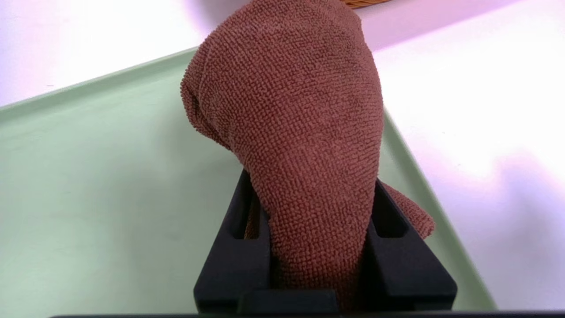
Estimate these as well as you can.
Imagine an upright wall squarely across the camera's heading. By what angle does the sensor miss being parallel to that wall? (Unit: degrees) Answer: 72 deg
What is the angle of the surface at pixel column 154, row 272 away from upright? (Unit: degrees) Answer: 89 deg
